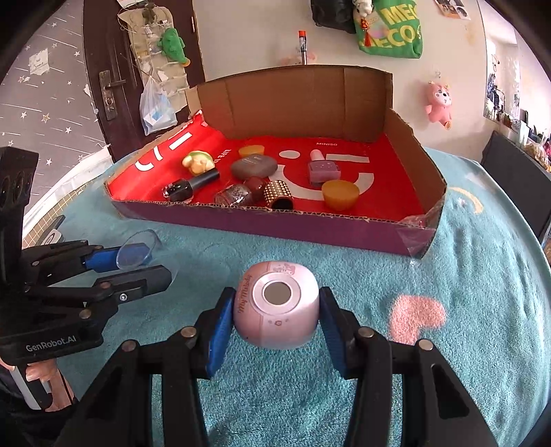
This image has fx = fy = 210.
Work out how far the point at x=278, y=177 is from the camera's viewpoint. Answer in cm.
It's roughly 25.1cm from the lens.
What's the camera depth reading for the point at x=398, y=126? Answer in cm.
Estimated at 20.1cm.
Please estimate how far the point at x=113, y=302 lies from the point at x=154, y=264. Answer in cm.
About 4.1cm apart.
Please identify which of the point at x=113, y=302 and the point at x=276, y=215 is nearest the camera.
The point at x=113, y=302, I think.
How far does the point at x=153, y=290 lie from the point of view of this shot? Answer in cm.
Somewhere near 11.9cm.
